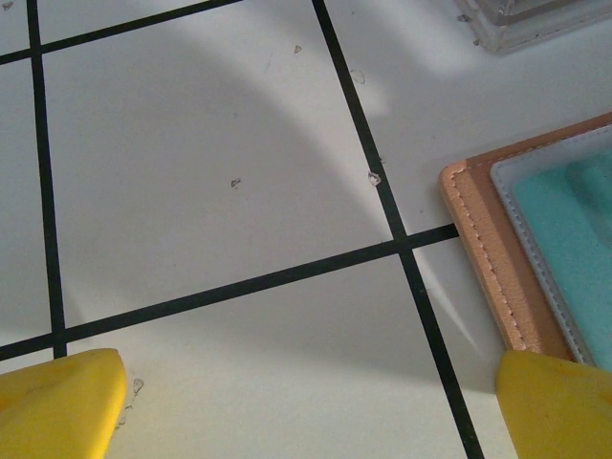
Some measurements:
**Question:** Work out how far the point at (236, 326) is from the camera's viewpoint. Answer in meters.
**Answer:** approximately 0.103 m

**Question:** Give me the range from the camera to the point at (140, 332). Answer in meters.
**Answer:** approximately 0.104 m

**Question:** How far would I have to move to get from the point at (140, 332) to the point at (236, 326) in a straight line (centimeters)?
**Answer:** approximately 2.7 cm

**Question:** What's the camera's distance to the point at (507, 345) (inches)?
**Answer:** approximately 3.8 in

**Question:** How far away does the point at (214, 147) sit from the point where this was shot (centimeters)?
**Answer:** approximately 11.7 cm

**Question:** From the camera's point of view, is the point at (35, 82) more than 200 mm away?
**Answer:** no

